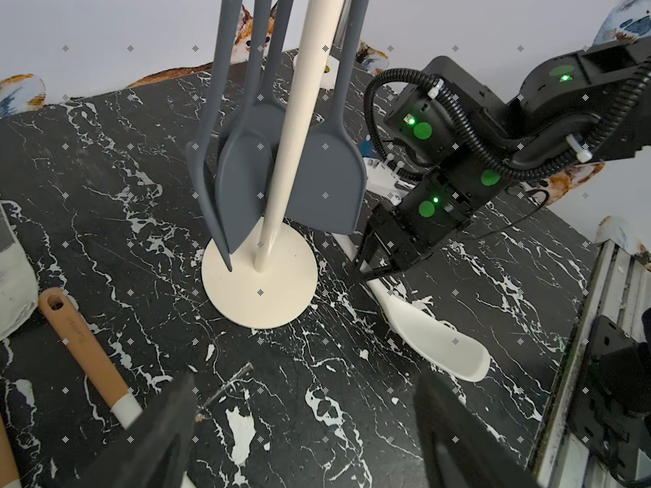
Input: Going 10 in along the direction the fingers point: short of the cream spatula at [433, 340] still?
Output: no
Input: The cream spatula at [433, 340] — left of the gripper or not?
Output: no
